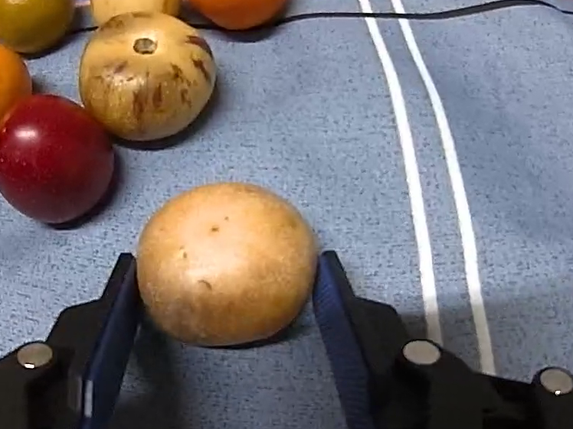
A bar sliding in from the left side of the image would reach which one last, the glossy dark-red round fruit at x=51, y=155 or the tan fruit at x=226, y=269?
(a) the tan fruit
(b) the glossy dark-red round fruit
a
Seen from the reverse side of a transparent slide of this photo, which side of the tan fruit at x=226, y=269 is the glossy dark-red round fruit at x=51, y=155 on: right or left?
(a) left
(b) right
b
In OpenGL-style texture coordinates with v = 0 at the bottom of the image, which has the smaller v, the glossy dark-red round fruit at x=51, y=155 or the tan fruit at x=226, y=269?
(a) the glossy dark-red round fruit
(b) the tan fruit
b
